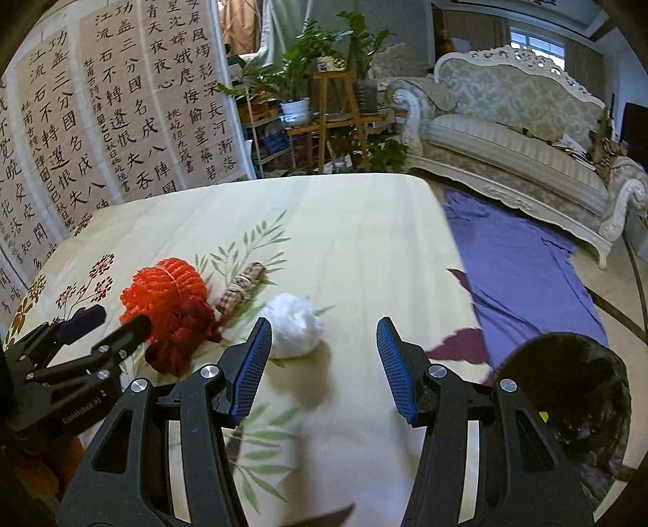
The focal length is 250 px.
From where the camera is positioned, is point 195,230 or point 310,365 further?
point 195,230

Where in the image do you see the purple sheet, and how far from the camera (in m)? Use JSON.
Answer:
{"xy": [523, 276], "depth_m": 0.903}

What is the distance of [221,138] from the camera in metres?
0.99

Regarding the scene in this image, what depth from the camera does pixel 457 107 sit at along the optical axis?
60.24 inches

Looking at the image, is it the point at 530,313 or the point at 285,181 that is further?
the point at 530,313

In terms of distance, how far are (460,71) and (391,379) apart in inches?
91.57

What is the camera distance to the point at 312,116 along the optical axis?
1176 mm

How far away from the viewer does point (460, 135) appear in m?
1.19

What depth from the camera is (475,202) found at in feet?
4.40

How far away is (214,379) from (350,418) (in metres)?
0.09

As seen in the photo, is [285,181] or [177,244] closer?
[177,244]

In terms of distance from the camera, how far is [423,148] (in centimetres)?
144.8

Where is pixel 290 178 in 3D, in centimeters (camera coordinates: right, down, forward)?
(-5.0, -12.3, 35.6)

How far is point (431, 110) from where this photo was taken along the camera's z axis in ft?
4.21

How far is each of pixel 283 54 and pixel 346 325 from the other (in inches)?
56.41

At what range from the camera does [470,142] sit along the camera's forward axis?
3.817 feet

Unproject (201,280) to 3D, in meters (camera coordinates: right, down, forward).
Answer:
(-0.101, 0.015, 0.188)

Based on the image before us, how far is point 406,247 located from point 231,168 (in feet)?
3.69

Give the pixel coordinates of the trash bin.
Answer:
(575, 389)
